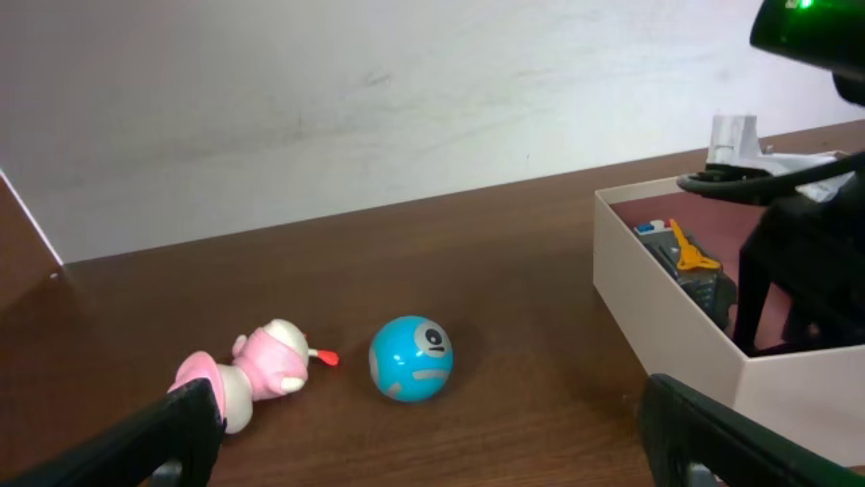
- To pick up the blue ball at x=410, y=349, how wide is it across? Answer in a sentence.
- The width of the blue ball at x=410, y=349 is 0.056 meters.
